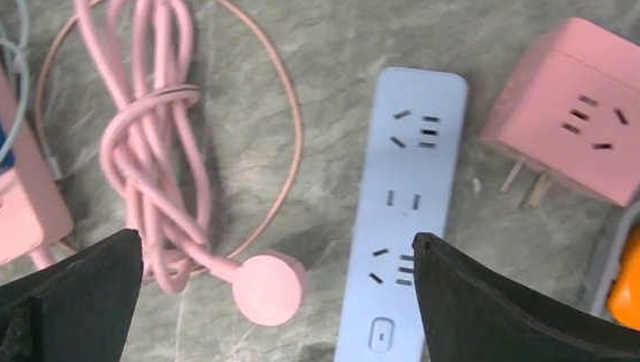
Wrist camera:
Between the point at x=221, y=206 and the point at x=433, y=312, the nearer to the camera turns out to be the point at x=433, y=312.
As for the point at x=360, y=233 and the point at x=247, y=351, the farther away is the point at x=247, y=351.
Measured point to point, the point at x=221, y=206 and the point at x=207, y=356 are 9 cm apart.
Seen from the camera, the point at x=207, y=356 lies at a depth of 30 cm.
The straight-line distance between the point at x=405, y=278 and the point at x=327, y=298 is 5 cm.
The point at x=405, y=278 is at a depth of 25 cm.
